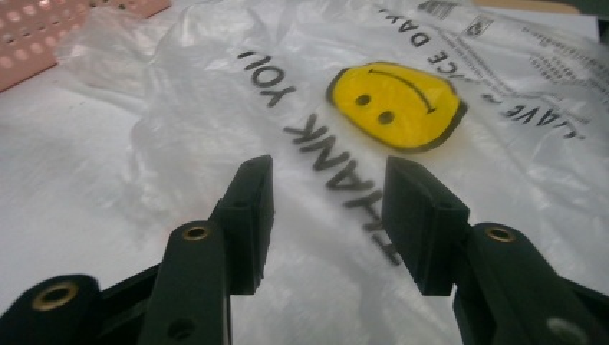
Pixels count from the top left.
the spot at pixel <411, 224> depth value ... 9 centimetres.
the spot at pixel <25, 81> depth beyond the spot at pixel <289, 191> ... 11 centimetres.
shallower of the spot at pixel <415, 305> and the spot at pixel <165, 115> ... The spot at pixel <415, 305>.
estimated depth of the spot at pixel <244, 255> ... 8 centimetres.
